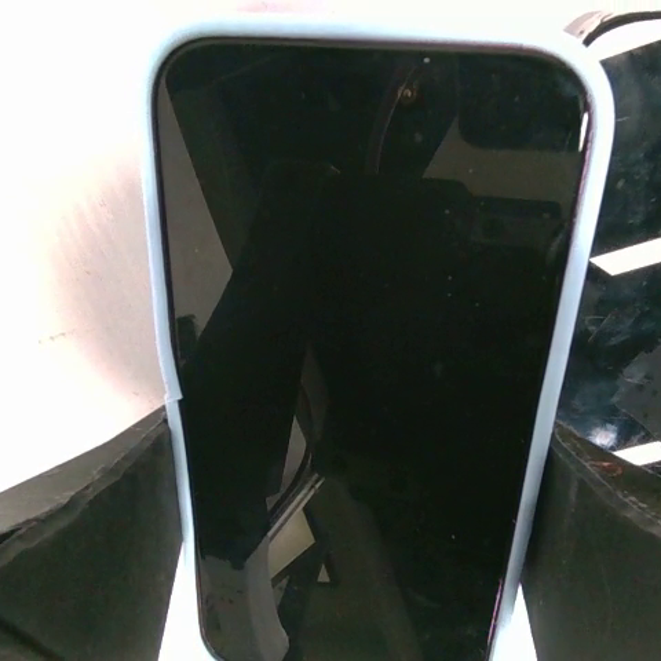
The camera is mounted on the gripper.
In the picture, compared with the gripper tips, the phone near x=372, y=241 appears higher.
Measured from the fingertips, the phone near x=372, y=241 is 6.0 cm away.
